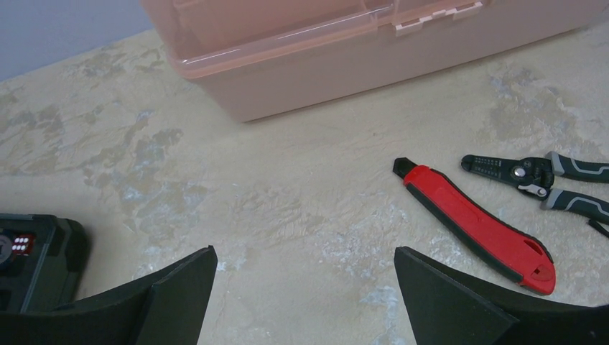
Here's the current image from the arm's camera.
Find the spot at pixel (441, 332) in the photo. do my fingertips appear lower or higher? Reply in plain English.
The fingertips are higher in the photo.
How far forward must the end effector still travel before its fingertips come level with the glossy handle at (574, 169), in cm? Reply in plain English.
The glossy handle at (574, 169) lies ahead of the gripper tips, along the gripper axis, by 12 centimetres.
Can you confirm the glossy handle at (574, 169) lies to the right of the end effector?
yep
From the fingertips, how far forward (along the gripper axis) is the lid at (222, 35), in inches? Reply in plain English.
Ignoring sideways offset, the lid at (222, 35) is ahead of the fingertips along the gripper's axis by 7 inches.
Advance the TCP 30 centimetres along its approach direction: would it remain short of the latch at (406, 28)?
nope
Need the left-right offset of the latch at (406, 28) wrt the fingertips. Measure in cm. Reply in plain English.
The lateral move that lines the hand up with the latch at (406, 28) is 8 centimetres to the right.
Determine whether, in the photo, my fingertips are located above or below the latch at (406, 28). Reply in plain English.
In the photo, the fingertips are below the latch at (406, 28).
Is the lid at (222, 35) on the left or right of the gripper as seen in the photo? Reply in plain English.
For alignment with the lid at (222, 35), the direction of travel is left.
